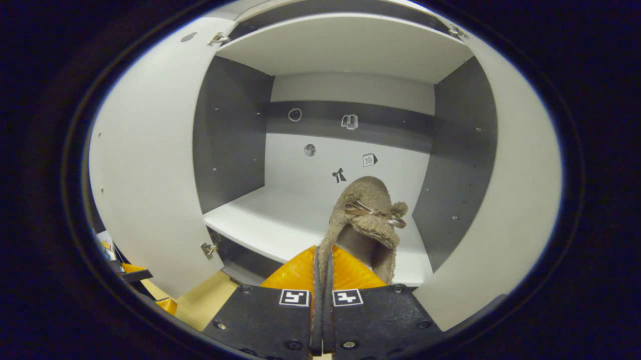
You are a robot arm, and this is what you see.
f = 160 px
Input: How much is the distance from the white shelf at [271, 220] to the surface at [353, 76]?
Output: A straight line from the white shelf at [271, 220] to the surface at [353, 76] would be 0.492 m long.
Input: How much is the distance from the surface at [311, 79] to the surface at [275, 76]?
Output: A straight line from the surface at [311, 79] to the surface at [275, 76] would be 0.144 m long.
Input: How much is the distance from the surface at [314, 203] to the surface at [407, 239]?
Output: A straight line from the surface at [314, 203] to the surface at [407, 239] would be 0.282 m long.
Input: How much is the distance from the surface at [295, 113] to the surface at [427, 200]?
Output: A straight line from the surface at [295, 113] to the surface at [427, 200] would be 0.461 m long.
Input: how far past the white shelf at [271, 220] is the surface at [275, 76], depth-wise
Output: The camera's distance to the surface at [275, 76] is greater than its distance to the white shelf at [271, 220] by 0.068 m.
